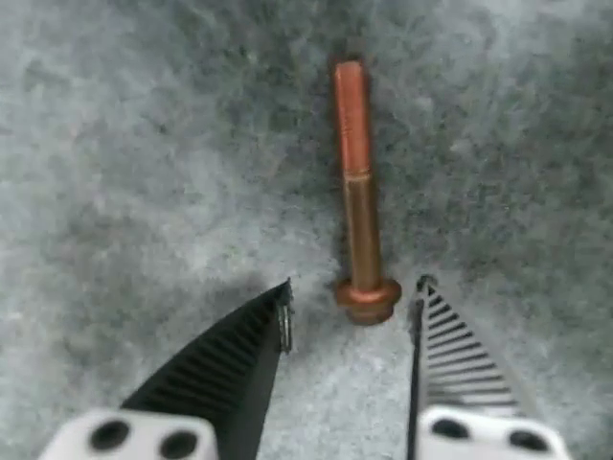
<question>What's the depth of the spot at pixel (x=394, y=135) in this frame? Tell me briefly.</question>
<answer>5.2 in or so.</answer>
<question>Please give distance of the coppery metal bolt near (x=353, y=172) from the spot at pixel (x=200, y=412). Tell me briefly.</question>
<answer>Somewhere around 3.0 in.</answer>
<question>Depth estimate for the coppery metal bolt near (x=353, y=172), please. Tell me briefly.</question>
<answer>Close to 5.1 in.</answer>
